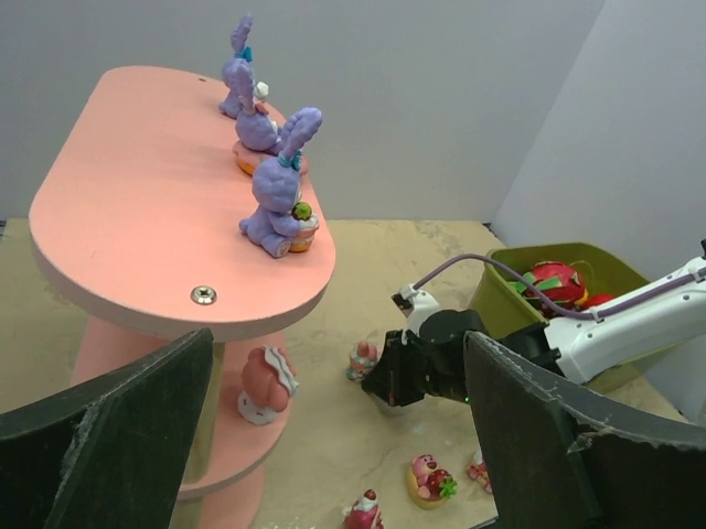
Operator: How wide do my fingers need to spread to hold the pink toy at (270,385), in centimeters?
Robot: 4
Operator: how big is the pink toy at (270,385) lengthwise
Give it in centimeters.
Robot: 6
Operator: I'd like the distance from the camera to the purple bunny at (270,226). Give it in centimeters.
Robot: 26
